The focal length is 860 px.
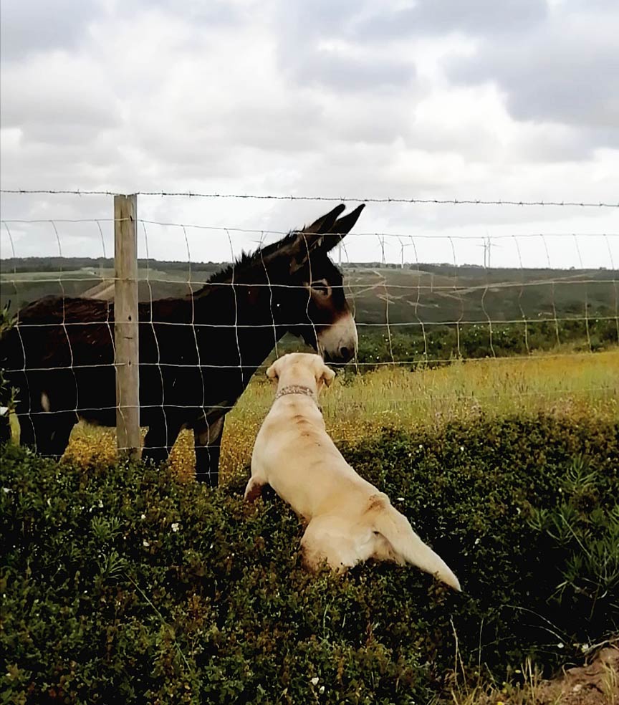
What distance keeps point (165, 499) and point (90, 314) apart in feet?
5.37

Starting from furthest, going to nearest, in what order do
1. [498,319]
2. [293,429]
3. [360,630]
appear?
[498,319] → [293,429] → [360,630]

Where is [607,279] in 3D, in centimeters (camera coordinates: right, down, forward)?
(296, -72, 848)

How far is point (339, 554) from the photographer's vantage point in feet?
17.7

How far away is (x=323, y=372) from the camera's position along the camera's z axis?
6352mm

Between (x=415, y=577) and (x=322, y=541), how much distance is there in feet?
2.18

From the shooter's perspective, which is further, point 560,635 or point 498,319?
point 498,319

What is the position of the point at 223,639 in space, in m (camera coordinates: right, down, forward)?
(-0.46, 1.52, 4.52)

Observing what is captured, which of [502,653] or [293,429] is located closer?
[502,653]

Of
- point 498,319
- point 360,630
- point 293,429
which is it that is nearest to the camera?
point 360,630

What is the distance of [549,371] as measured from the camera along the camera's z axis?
8352 mm

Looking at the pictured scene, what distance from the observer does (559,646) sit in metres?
5.14

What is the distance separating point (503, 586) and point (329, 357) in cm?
214

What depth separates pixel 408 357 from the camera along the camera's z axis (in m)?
7.51

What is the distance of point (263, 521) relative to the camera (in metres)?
5.92

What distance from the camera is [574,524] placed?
6.10m

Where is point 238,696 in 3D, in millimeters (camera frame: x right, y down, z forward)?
(-350, 1707, 4242)

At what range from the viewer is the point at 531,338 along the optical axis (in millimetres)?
8188

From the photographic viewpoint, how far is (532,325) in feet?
26.7

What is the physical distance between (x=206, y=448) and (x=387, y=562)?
1.90 metres

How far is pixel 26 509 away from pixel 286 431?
6.30 ft

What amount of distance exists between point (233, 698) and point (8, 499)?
182cm

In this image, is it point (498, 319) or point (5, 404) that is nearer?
point (5, 404)
